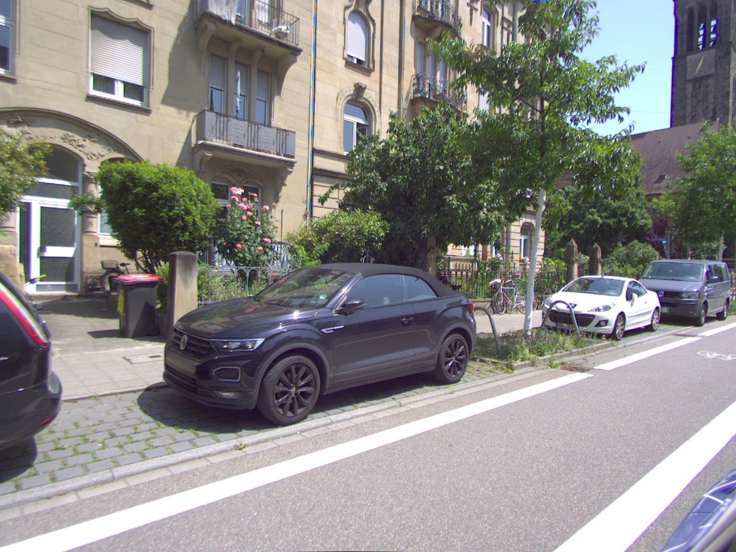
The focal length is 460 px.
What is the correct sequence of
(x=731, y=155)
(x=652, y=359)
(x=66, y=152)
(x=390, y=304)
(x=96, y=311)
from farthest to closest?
1. (x=731, y=155)
2. (x=66, y=152)
3. (x=96, y=311)
4. (x=652, y=359)
5. (x=390, y=304)

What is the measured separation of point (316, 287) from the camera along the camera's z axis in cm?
524

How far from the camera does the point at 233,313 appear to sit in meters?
4.85

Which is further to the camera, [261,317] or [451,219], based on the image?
[451,219]

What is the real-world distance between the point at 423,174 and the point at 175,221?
587cm

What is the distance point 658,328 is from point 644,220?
33.2m

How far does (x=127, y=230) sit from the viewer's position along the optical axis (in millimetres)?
9619

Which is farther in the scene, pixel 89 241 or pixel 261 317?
pixel 89 241

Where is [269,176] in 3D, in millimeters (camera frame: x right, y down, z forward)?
(-3408, -3302, 15564)

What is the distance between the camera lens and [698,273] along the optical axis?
15337 mm

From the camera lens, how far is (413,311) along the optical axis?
5561mm

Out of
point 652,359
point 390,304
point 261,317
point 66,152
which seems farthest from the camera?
point 66,152

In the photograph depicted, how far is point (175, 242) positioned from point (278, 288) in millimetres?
5064

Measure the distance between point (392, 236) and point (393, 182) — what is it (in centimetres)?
132

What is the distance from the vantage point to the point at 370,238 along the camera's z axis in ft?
35.7

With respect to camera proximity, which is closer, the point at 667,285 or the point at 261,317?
the point at 261,317

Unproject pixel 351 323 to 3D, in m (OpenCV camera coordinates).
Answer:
(-0.18, 0.48, 4.86)

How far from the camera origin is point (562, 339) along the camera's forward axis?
877cm

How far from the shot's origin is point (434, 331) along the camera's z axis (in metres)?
5.84

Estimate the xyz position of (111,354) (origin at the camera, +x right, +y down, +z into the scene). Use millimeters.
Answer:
(-3888, 1147, 6778)

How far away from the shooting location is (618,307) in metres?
10.5

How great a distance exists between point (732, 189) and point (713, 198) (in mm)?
1113

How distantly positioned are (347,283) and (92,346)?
486 centimetres
